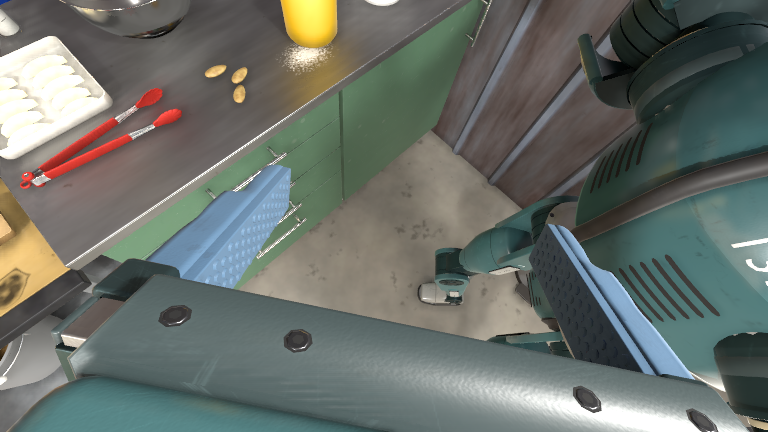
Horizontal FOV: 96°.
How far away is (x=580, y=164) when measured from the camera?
1289 millimetres

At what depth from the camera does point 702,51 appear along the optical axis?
0.307 m

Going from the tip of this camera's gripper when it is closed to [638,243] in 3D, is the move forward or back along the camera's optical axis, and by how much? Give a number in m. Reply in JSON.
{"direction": "forward", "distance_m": 0.144}

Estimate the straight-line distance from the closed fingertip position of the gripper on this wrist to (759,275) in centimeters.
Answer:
25.2

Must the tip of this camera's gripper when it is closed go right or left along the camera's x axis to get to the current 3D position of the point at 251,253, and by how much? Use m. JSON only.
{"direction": "left", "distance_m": 0.059}

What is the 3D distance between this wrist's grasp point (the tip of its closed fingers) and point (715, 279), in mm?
254

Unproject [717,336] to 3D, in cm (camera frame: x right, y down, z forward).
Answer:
(26.4, 9.5, 27.3)

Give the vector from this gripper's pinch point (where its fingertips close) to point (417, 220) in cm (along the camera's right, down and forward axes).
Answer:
(14.5, 2.2, 147.7)

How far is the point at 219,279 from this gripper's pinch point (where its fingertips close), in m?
0.084

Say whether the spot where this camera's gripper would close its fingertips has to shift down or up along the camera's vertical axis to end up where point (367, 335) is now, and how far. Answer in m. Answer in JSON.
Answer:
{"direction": "down", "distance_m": 0.022}

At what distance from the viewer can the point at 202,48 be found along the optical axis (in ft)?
2.464

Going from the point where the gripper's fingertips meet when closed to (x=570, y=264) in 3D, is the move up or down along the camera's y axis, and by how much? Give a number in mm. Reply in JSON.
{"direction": "down", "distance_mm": 18}

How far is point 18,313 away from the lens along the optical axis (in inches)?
27.73

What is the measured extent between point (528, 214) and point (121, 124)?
2.748 ft

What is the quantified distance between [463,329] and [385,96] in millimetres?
998

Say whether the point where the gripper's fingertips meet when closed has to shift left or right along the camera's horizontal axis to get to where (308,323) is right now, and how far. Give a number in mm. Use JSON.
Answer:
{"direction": "left", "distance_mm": 27}

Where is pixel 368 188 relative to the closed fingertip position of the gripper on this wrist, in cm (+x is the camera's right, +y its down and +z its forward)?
(-8.8, -13.2, 151.4)

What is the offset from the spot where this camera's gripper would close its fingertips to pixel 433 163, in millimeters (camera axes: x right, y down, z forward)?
(238, -267, 1602)

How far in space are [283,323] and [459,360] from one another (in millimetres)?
32

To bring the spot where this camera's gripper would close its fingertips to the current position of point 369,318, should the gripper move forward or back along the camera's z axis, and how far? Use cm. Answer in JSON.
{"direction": "back", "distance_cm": 8.7}
